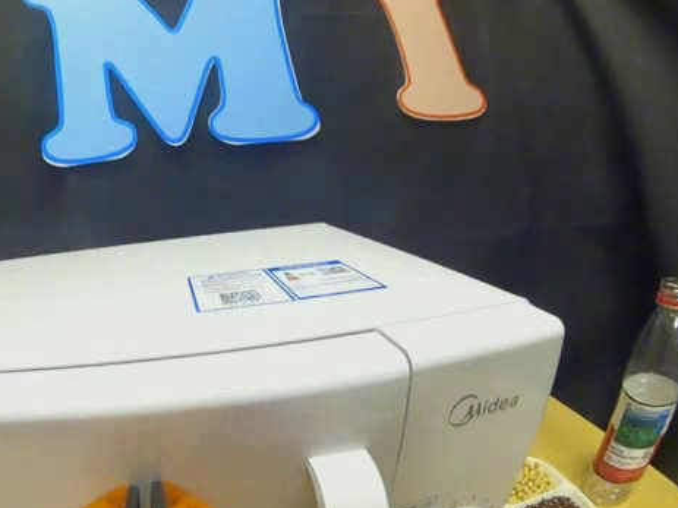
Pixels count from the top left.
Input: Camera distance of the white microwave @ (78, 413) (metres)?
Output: 0.106 metres
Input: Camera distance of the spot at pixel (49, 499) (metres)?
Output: 0.107 metres
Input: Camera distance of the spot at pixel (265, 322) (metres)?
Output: 0.164 metres
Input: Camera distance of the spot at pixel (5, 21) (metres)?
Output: 0.438 metres
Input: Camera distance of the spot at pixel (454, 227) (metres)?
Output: 0.689 metres
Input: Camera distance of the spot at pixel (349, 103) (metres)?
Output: 0.625 metres
